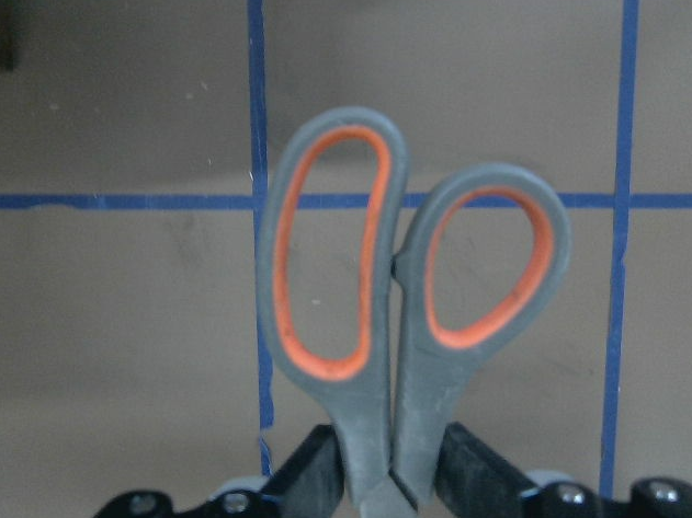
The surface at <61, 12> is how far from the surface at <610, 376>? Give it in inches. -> Roughly 17.0 inches.
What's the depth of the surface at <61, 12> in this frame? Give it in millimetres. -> Its depth is about 320 millimetres.
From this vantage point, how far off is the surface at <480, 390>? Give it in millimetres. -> That's 351 millimetres.
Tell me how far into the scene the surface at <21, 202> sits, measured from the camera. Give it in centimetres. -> Estimated at 33.4 centimetres.
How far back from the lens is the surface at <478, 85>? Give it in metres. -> I'd say 0.326 metres.
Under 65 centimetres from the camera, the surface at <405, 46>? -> yes
